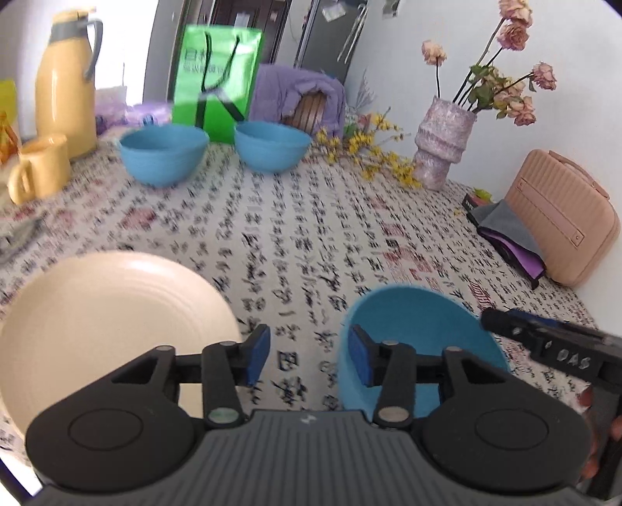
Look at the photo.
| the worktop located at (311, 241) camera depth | 15 inches |
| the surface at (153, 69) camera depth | 84 inches |
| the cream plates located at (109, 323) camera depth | 8 inches |
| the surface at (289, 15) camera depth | 132 inches |
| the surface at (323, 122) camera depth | 46 inches |
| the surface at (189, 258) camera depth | 12 inches |
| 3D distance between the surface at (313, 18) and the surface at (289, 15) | 69 inches |
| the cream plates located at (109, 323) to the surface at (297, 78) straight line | 50 inches |
